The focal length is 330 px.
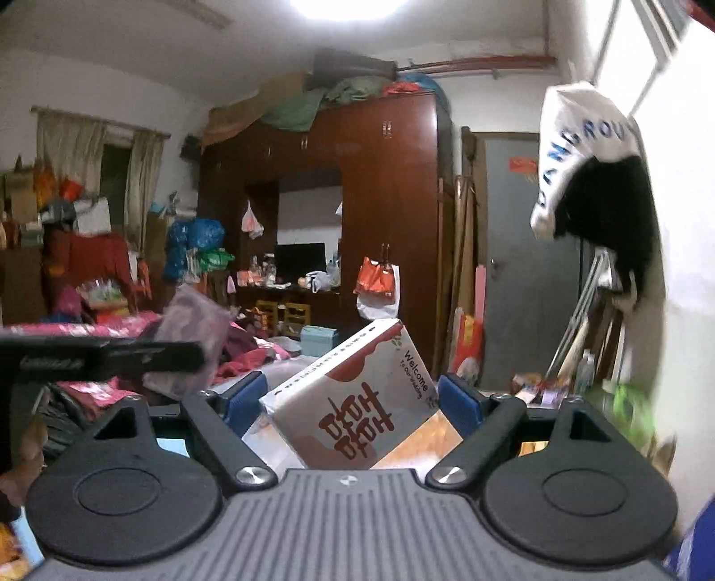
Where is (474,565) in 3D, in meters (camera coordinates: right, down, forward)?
(0.018, 0.041, 0.036)

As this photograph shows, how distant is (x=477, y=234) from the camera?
2.51 m

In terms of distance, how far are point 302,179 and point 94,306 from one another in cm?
217.6

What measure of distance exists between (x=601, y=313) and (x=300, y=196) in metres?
2.92

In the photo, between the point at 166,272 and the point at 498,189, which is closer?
the point at 498,189

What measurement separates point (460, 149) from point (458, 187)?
1.295ft

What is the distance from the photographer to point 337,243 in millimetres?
3179

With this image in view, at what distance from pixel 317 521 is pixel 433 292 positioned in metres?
2.31

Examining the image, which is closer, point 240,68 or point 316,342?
point 316,342

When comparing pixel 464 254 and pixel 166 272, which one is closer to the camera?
pixel 464 254

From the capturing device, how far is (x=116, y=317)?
2330 millimetres

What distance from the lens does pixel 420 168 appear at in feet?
7.35

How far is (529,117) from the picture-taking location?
7.369 ft

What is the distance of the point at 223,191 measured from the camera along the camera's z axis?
125.22 inches

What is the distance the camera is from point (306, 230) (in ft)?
10.93

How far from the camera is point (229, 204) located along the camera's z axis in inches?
123.81

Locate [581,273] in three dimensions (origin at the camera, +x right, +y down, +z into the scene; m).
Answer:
(1.696, -0.194, 2.065)

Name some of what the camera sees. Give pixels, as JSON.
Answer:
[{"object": "tilted wedding box", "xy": [358, 398]}]
